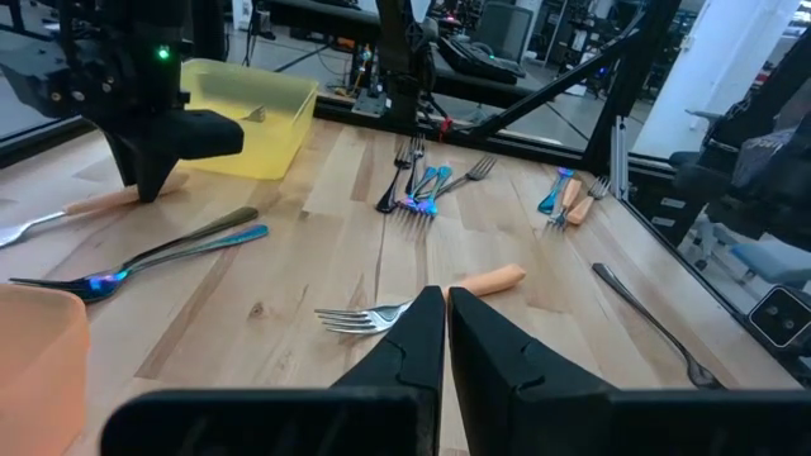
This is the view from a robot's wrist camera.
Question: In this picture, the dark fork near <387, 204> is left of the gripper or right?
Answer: Left, no doubt.

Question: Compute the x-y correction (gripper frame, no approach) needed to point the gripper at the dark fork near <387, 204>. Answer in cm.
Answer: Shift 3.7 cm left and 7.6 cm down.

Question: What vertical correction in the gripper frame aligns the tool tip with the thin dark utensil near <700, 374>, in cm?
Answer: Go 16.4 cm down.

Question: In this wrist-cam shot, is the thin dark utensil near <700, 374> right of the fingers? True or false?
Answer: true

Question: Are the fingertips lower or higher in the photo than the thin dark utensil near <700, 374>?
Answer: In the photo, the fingertips appear higher than the thin dark utensil near <700, 374>.

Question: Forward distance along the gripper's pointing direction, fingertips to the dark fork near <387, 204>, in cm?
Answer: About 35.8 cm.

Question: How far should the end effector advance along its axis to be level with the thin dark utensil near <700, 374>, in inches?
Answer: 6.8 in ahead.

